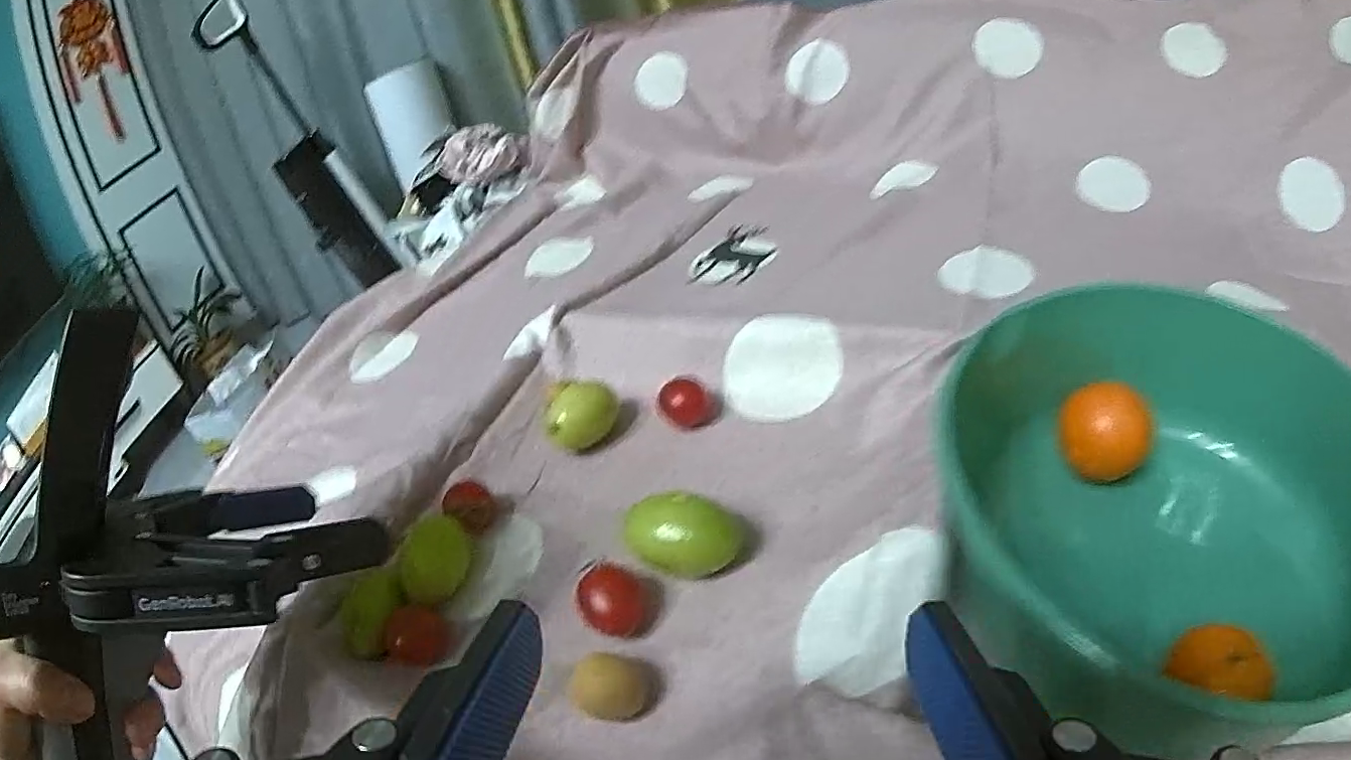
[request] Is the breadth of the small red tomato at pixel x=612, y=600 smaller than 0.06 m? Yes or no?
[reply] Yes.
